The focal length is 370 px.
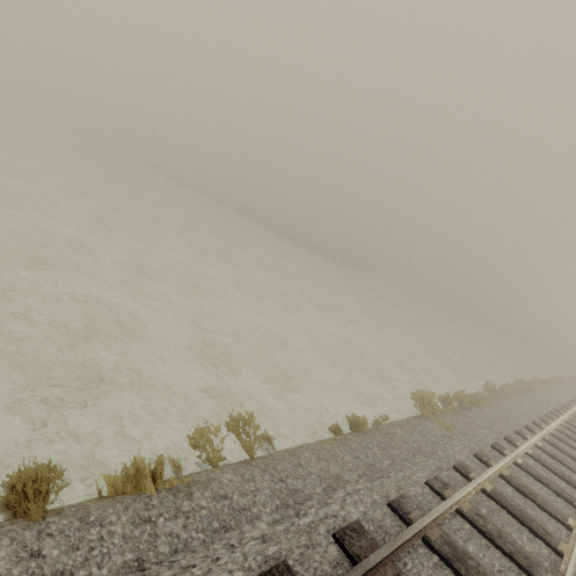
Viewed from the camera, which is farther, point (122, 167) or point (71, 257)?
point (122, 167)

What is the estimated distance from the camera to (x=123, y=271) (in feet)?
41.6

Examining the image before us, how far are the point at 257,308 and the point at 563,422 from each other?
13907 millimetres

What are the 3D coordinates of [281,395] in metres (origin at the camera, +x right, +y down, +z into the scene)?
(-0.21, 2.77, 9.49)

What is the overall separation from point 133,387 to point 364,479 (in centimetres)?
461

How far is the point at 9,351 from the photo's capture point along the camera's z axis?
651 centimetres

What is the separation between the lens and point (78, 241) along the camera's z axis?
13.4 metres

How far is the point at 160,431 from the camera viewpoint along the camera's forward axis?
21.1 ft

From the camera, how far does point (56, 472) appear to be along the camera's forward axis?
3.46 m

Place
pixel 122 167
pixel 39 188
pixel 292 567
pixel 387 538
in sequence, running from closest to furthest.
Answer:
pixel 292 567, pixel 387 538, pixel 39 188, pixel 122 167

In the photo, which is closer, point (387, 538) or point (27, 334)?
point (387, 538)

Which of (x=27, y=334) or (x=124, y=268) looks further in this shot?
(x=124, y=268)

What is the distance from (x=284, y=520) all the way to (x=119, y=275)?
33.6 feet

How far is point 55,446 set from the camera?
5.17 meters

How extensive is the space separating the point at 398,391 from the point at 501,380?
564 inches

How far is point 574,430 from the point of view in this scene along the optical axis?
51.5 feet

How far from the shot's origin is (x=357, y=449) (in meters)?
6.84

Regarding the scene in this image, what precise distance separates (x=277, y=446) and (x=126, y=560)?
4574 millimetres

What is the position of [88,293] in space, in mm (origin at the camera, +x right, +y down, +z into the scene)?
(-5633, 166, 10048)

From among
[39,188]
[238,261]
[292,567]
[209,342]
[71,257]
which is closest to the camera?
[292,567]

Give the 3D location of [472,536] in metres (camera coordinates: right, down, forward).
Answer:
(2.75, 3.74, 5.77)
